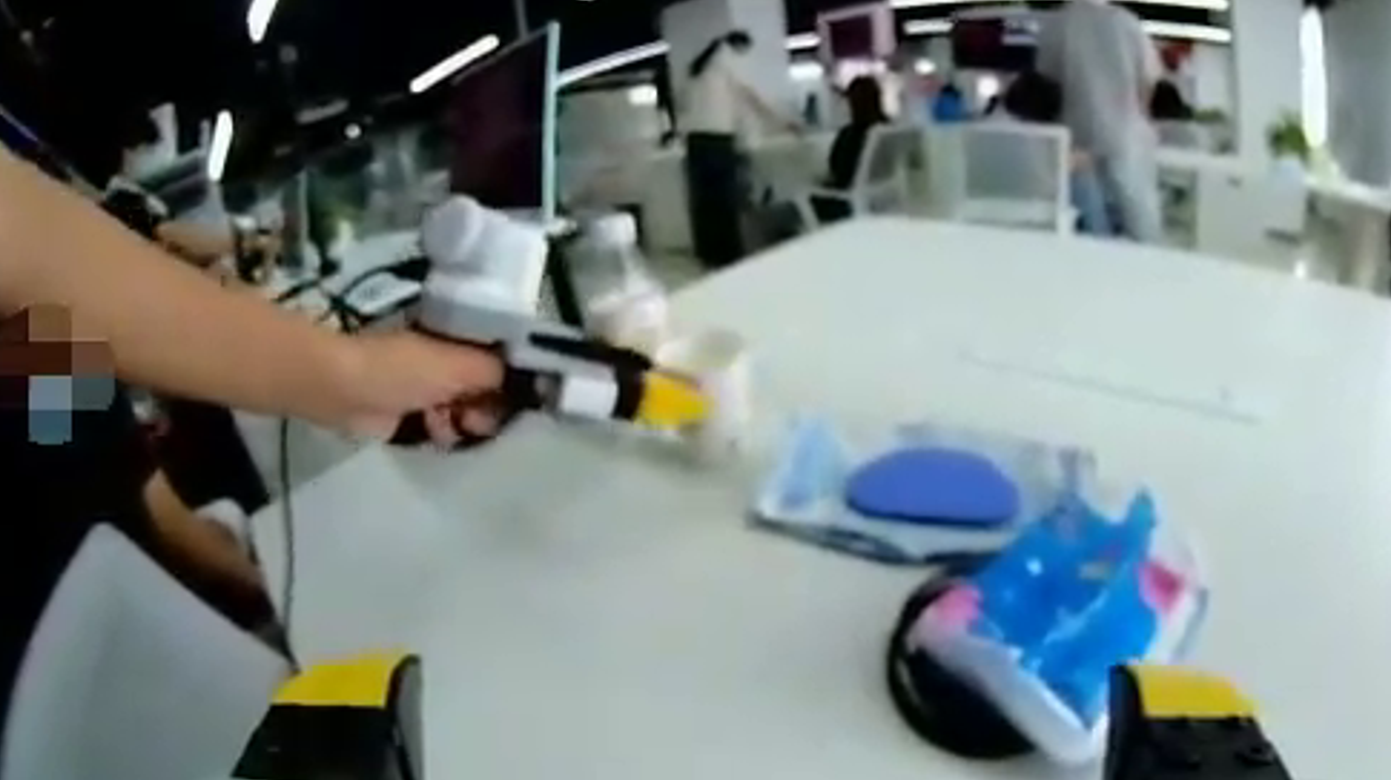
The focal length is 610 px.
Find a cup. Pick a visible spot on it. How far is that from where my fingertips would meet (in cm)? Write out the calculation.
Where the fingertips would meet: pixel (805, 648), depth ≈ 12.8 cm
Cup: pixel (721, 388), depth ≈ 40.9 cm
Ahead = object depth - fingertip depth = 40.9 - 12.8 = 28.1 cm
Right of the fingertips ≈ -3.4 cm
Down from the fingertips ≈ -6.3 cm
Distance = sqrt(ahead^2 + right^2 + down^2) = sqrt(28.1^2 + (-3.4)^2 + (-6.3)^2) = 29.0 cm
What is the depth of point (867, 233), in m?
1.062
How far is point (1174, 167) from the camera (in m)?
2.408
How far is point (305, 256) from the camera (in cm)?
110.2
